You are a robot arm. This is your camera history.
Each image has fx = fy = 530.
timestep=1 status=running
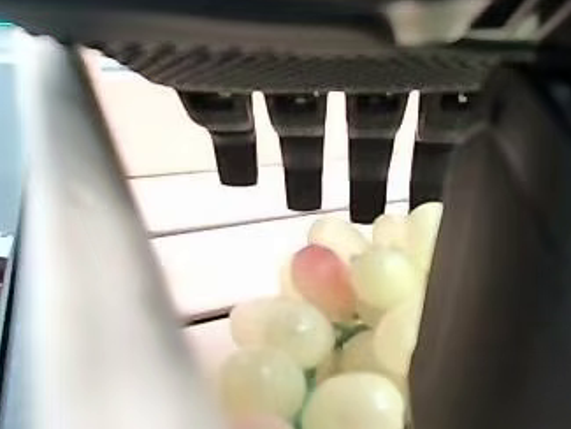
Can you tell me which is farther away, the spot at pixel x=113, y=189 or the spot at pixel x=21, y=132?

The spot at pixel x=21, y=132

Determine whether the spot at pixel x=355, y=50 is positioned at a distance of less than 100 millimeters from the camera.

Yes

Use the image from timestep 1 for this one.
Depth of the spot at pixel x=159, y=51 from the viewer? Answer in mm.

71 millimeters

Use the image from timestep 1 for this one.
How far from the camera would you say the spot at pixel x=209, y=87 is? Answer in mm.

85 millimeters

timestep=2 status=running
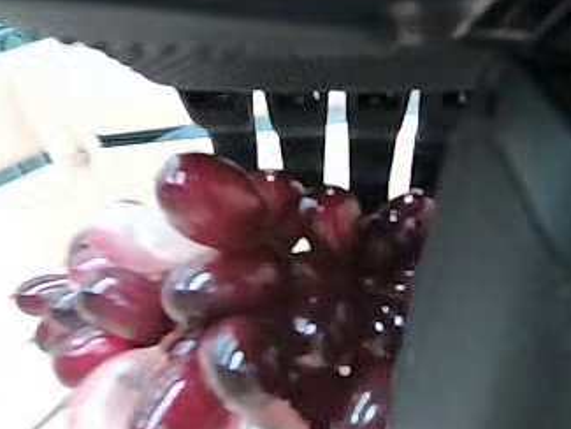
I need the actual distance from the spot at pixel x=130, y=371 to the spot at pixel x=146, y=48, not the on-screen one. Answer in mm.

88 millimeters

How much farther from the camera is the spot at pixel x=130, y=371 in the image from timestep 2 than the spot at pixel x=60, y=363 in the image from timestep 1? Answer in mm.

54 millimeters

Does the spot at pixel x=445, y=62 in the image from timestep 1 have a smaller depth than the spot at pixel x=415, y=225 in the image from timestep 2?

Yes

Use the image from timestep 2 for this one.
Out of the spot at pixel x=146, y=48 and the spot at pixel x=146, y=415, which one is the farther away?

The spot at pixel x=146, y=415

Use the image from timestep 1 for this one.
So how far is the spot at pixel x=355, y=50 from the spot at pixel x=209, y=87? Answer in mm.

30 millimeters

